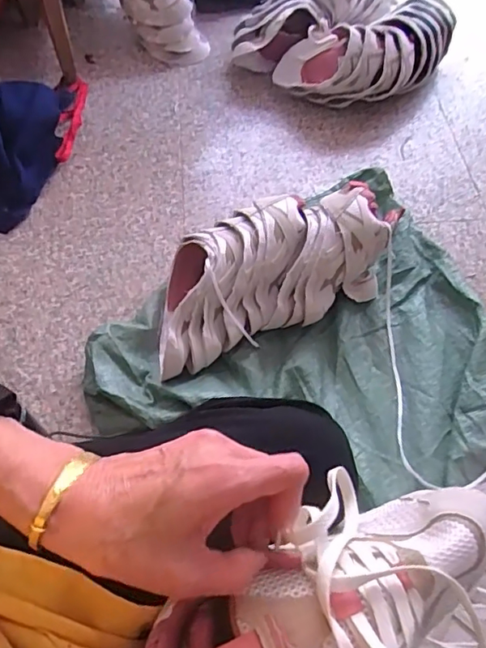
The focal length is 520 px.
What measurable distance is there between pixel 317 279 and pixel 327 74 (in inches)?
28.80

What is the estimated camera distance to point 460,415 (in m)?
0.817

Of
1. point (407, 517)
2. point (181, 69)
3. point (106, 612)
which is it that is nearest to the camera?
point (106, 612)

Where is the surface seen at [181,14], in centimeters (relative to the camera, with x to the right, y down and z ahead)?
(-17.2, -87.0, 146.7)

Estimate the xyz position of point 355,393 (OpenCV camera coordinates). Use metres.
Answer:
(0.184, 0.113, 0.847)

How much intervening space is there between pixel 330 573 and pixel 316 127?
3.799 feet

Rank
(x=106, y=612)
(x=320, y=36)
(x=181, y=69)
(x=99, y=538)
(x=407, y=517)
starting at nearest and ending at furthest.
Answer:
1. (x=99, y=538)
2. (x=106, y=612)
3. (x=407, y=517)
4. (x=320, y=36)
5. (x=181, y=69)

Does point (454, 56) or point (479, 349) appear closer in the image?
point (479, 349)

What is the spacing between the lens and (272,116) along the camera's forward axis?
1.310m

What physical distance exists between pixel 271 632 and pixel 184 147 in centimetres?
111.7

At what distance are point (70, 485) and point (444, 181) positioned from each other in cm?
112.2

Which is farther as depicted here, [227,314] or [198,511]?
[227,314]

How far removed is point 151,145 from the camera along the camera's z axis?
49.15 inches

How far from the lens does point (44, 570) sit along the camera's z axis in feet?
1.005

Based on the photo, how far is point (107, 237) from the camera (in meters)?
1.044

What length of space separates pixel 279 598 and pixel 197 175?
1000 mm

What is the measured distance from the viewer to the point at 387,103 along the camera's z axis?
1.312 meters

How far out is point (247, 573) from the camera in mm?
287

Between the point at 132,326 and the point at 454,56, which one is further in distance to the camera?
the point at 454,56

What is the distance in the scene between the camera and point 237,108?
1.326 metres

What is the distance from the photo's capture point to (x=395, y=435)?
0.816 m

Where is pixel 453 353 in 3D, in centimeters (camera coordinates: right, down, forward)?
(36.0, 5.1, 89.2)

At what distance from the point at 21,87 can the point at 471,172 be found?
104.9cm
